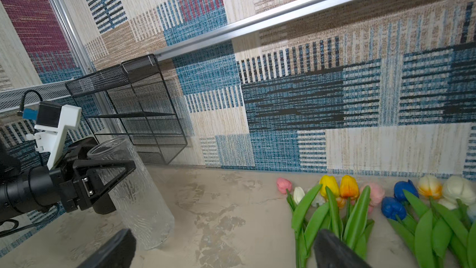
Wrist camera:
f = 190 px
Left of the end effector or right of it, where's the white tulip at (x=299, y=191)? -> right
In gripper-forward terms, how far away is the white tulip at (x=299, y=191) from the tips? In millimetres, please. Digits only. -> 253
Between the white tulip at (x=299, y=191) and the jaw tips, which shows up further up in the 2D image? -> the white tulip at (x=299, y=191)
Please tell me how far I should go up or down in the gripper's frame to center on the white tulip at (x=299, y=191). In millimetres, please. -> 203 down
